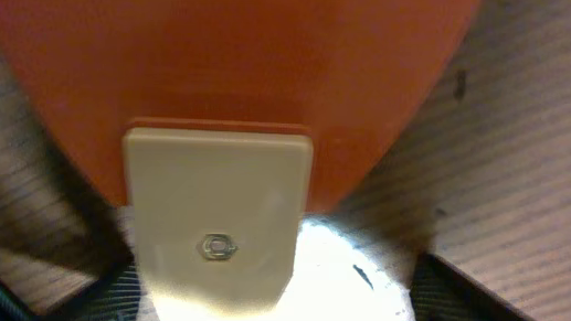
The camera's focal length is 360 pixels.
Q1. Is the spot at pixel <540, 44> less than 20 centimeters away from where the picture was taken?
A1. yes

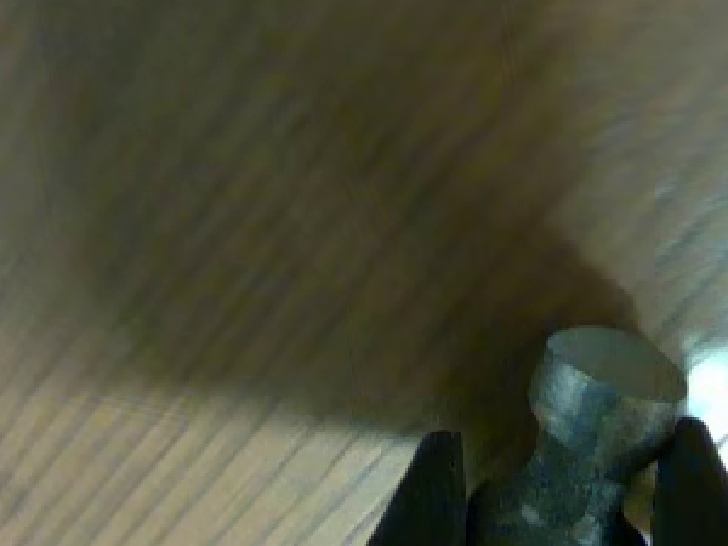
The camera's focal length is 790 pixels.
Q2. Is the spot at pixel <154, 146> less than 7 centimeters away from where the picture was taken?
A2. no

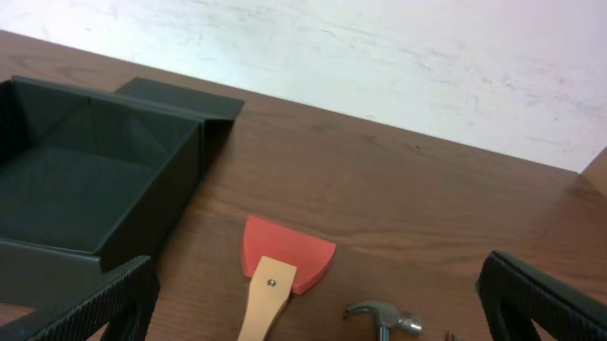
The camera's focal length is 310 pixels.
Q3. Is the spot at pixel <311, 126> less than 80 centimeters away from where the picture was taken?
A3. yes

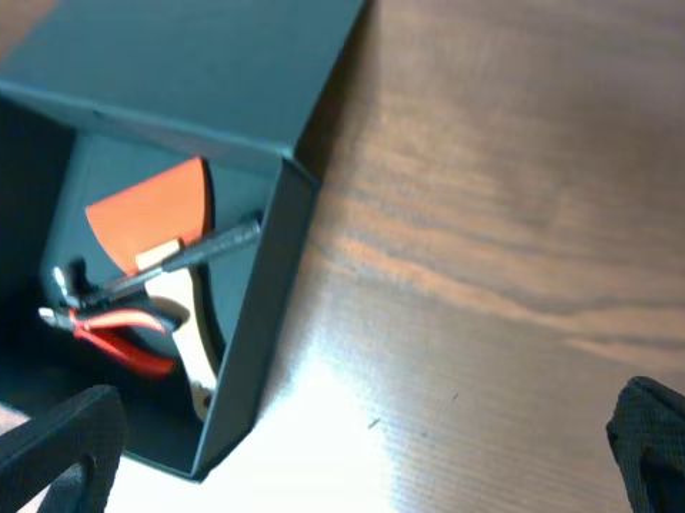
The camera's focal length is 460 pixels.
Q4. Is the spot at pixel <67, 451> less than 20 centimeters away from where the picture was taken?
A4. yes

